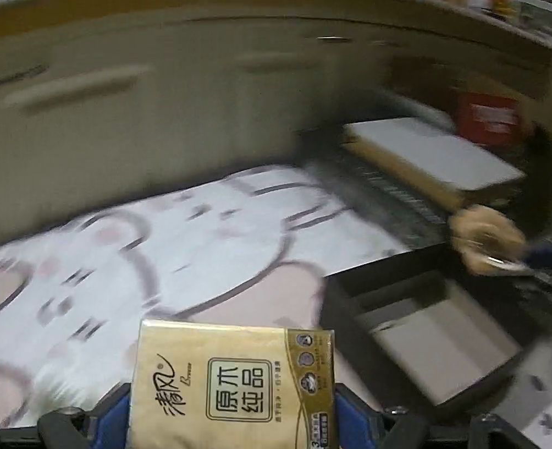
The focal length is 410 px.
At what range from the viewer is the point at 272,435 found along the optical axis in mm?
111

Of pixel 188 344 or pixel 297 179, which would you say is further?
pixel 297 179

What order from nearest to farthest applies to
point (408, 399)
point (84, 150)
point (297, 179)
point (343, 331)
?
point (408, 399) → point (343, 331) → point (84, 150) → point (297, 179)

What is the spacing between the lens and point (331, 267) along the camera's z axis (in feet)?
1.750

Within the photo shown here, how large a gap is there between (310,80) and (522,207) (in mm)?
798

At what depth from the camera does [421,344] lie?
0.427 meters

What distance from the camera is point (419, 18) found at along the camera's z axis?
2.569 ft

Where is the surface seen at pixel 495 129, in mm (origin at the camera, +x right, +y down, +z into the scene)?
(465, -218, 764)

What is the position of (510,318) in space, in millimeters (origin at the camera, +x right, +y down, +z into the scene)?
(274, 95, 408)

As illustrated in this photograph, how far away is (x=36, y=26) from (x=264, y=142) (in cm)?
45.1

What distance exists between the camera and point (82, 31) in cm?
47.2

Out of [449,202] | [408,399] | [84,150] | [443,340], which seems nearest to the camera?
[408,399]

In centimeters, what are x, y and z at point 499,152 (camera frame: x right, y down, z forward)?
(47.8, -17.0, 77.5)

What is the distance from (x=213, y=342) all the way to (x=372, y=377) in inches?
10.47

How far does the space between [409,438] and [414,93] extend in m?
0.922

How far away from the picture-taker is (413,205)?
0.563 m

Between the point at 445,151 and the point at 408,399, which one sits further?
the point at 445,151

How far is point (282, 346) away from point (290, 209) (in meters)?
0.527

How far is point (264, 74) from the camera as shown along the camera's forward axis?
26.87 inches

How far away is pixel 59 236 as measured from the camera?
0.556 m

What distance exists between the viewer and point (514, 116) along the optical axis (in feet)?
2.611

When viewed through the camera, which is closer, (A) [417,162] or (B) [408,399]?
(B) [408,399]

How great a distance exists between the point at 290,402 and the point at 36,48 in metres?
0.558
